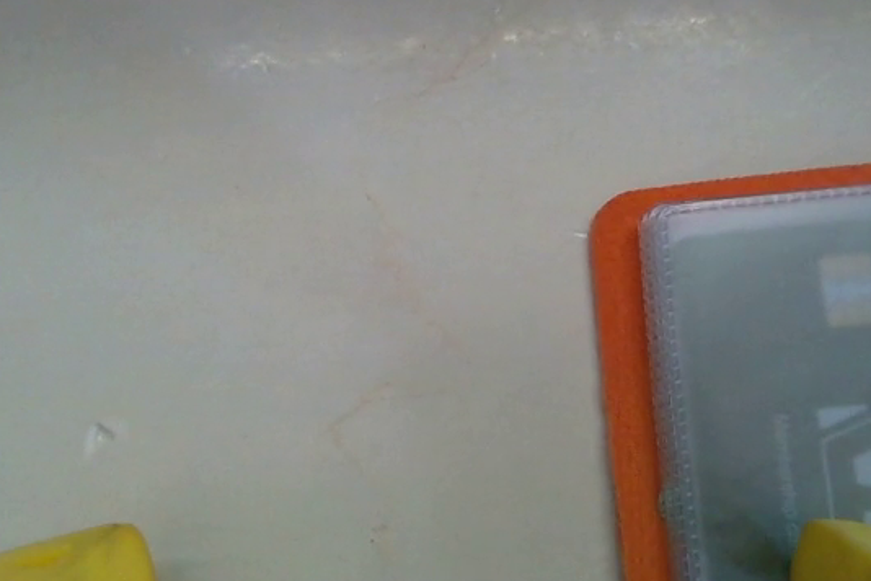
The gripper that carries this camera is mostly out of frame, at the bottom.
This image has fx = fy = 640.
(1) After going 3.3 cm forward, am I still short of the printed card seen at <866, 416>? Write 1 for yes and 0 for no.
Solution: 0
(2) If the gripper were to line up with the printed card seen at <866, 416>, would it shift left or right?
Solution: Right, judging by the image.
